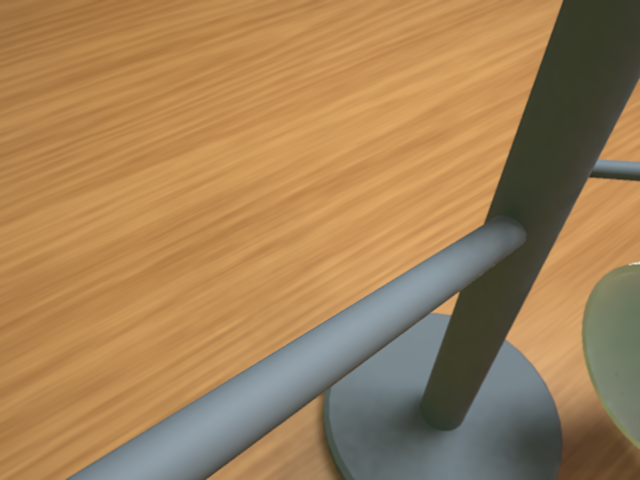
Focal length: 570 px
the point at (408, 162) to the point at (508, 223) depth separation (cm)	29
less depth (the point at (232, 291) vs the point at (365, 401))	point at (365, 401)
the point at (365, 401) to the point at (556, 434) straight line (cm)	11
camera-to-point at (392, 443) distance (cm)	31
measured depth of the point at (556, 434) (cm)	31
